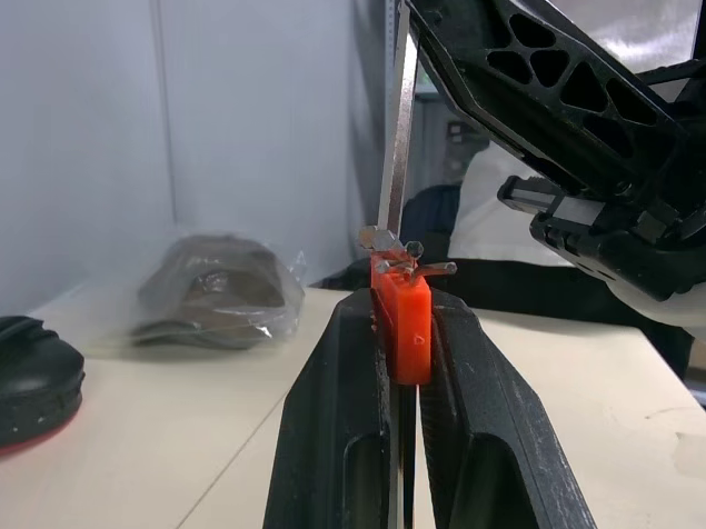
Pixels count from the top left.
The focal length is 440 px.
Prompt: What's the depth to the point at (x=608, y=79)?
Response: 9.8 centimeters

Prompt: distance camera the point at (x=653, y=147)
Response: 10.7 centimeters

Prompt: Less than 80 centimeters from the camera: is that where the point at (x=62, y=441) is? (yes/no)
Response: yes

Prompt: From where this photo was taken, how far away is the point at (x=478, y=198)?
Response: 68.2 centimeters

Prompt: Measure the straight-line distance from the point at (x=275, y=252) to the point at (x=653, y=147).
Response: 57.9 centimeters

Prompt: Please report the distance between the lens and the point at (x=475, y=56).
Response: 9.3 centimeters

